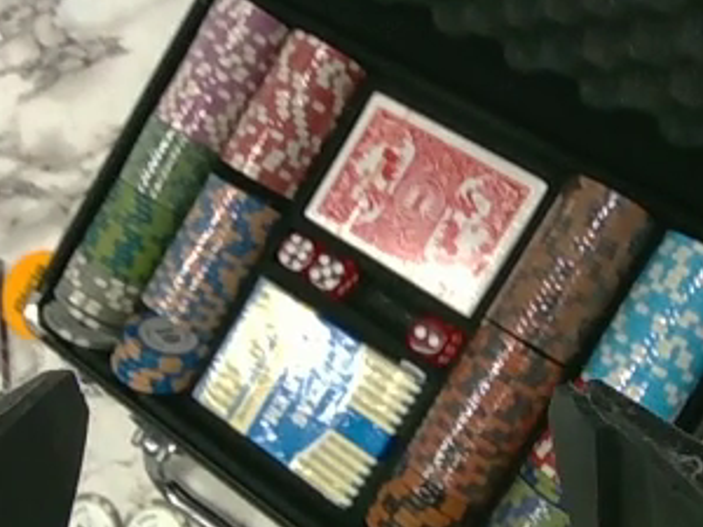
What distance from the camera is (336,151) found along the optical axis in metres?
0.420

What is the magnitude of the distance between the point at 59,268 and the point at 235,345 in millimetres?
103

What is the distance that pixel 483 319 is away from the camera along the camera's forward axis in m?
0.374

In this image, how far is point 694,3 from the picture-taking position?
0.899 feet

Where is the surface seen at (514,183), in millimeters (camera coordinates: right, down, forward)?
(69, -34, 389)

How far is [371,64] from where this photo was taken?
408 millimetres

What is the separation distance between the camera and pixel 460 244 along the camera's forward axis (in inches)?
15.48

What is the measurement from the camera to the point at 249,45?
422mm

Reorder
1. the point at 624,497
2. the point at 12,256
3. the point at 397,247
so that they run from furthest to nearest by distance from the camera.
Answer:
the point at 12,256 > the point at 397,247 > the point at 624,497

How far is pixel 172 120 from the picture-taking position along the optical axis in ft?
1.397

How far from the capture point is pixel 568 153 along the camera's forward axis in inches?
14.71

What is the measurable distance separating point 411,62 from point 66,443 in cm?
29.4

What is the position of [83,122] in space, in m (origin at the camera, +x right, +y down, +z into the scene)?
(-0.146, -0.076, 0.501)

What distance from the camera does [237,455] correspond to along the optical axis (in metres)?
0.413

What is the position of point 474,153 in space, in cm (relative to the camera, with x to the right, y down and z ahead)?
(5.3, -4.7, 39.6)

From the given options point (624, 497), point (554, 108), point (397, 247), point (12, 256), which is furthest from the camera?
point (12, 256)

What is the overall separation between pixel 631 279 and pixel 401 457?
0.118m

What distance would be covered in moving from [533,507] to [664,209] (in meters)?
0.125

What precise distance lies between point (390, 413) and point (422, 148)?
0.116 metres

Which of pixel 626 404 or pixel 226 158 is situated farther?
pixel 226 158

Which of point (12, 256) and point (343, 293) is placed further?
point (12, 256)

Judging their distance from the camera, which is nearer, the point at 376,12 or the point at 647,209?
the point at 647,209

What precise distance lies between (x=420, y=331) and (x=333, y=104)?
0.108 meters
